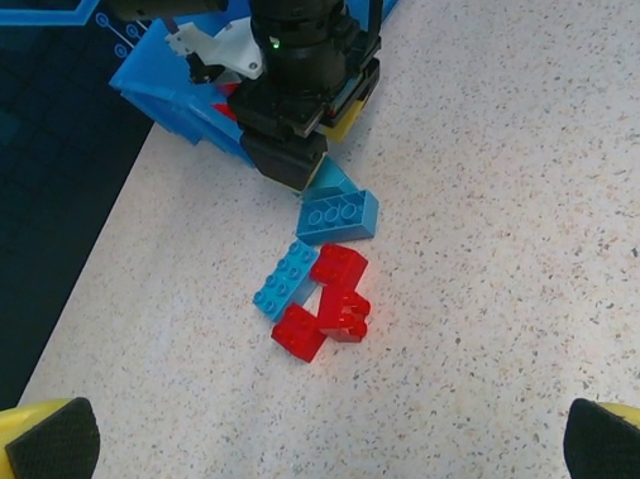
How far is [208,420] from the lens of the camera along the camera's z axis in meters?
0.39

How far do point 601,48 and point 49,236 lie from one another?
610mm

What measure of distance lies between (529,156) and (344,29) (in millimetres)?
152

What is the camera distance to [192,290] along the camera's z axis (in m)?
0.48

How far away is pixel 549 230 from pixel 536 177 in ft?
0.14

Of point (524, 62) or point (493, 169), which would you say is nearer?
point (493, 169)

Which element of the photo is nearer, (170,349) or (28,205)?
(170,349)

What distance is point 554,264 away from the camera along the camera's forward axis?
0.960 ft

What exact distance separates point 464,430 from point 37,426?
25.1cm

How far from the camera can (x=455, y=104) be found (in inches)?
15.67

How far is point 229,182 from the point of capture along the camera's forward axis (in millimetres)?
533

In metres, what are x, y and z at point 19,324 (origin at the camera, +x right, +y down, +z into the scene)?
(-0.357, 0.101, 0.581)

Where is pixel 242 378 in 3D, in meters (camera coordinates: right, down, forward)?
(-0.062, 0.111, 0.392)

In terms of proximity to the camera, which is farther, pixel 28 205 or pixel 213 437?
pixel 28 205

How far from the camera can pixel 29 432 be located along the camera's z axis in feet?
0.25

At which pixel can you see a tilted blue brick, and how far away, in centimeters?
[337, 212], 38.4 centimeters

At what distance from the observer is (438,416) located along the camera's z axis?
29.0 cm

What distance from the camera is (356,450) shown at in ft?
1.02
